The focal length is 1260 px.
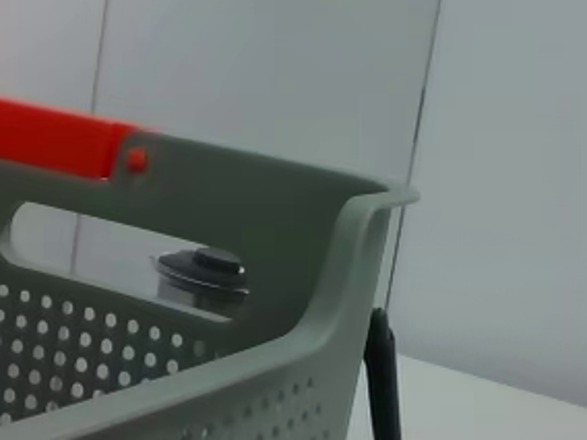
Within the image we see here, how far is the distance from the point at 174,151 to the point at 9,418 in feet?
0.422

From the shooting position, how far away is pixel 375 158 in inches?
37.32

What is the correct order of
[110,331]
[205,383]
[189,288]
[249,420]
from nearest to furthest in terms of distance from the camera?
[205,383], [249,420], [110,331], [189,288]

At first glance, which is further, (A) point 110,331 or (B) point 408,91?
(B) point 408,91

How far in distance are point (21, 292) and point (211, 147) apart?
0.103 m

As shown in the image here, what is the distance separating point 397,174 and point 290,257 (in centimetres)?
56.1

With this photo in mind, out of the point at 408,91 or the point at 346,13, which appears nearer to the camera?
the point at 346,13

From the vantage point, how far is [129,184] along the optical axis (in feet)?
1.544

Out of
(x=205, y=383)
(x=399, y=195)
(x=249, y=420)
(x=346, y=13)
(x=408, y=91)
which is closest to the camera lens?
(x=205, y=383)

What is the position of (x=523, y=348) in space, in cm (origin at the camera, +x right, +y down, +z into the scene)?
(17.7, 9.9, 97.6)

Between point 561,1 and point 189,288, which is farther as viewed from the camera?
point 561,1

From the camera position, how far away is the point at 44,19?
1.994 feet

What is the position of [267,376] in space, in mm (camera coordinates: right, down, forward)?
(-7, 41, 327)

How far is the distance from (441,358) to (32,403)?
560mm

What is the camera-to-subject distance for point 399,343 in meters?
1.021

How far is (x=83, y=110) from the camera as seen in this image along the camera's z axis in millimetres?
648

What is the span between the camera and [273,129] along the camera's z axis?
0.816m

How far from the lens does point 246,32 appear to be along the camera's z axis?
763mm

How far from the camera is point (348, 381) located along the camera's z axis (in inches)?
15.25

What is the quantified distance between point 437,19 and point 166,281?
446mm

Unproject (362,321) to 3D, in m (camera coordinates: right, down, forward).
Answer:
(0.021, 0.031, 0.387)

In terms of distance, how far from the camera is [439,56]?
97.9 centimetres

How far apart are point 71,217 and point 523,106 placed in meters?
0.423
